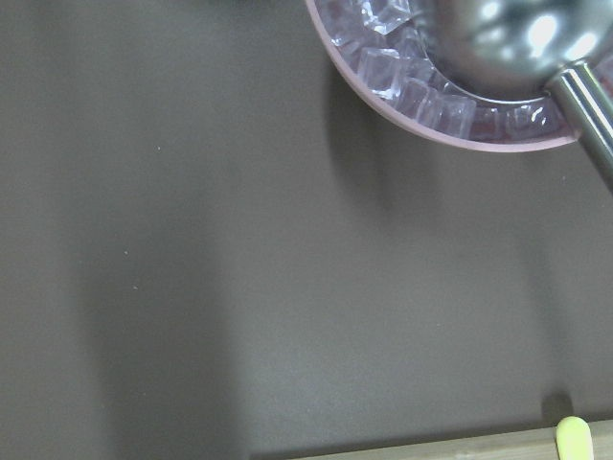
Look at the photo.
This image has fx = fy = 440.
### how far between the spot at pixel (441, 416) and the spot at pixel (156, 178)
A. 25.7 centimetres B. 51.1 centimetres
A. 25.7 centimetres

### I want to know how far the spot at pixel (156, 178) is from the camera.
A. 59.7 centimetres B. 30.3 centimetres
B. 30.3 centimetres

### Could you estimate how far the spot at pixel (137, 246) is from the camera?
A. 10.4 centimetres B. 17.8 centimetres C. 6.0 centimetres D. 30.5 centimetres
D. 30.5 centimetres

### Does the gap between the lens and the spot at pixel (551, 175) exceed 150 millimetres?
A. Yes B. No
A. Yes

